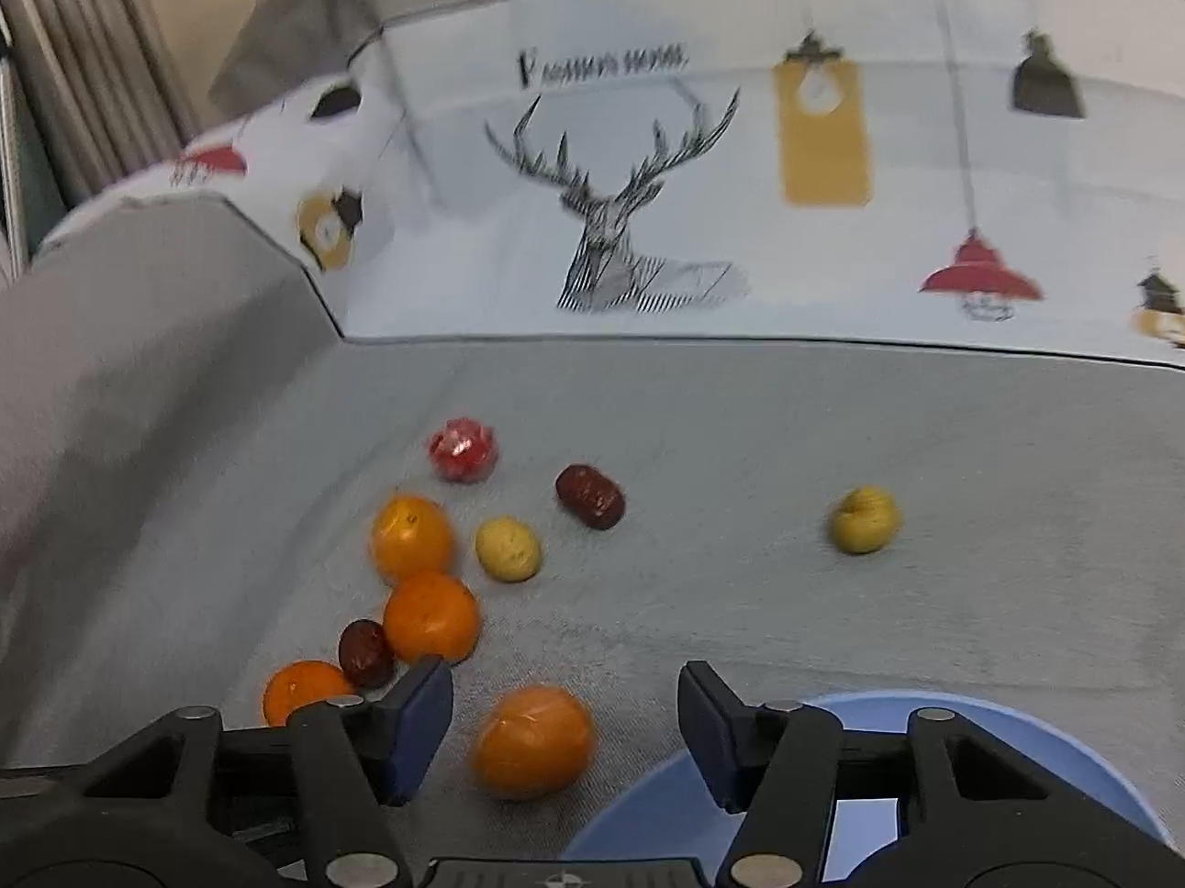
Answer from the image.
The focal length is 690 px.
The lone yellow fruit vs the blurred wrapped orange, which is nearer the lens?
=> the blurred wrapped orange
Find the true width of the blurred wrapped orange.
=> about 40 mm
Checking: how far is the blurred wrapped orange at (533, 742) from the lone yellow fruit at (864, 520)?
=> about 150 mm
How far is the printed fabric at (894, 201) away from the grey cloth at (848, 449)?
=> about 209 mm
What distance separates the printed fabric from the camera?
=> about 379 mm
